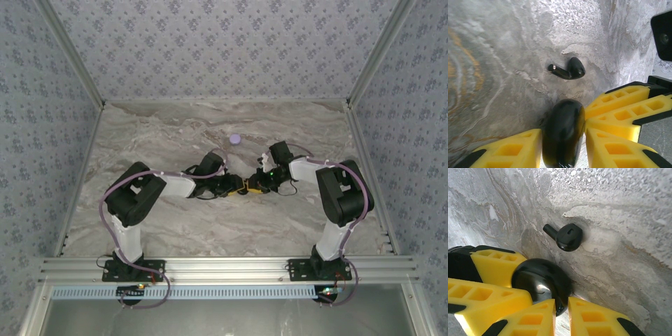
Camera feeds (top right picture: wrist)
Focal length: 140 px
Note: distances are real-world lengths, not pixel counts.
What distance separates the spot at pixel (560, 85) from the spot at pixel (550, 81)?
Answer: 0.011 m
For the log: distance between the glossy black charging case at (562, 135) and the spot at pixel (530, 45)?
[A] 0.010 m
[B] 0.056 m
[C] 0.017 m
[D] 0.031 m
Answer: B
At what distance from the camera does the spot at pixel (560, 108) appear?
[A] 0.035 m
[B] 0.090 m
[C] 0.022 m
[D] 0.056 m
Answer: B
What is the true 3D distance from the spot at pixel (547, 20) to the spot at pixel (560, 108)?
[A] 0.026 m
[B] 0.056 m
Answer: B
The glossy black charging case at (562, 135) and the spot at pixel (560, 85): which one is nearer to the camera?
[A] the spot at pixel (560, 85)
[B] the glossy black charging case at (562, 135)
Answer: B
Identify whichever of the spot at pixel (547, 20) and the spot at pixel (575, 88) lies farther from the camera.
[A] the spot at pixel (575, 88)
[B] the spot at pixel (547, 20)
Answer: A
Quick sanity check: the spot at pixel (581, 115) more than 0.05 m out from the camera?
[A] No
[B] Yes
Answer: B
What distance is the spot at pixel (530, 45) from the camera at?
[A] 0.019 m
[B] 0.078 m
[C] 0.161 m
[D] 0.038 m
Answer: B
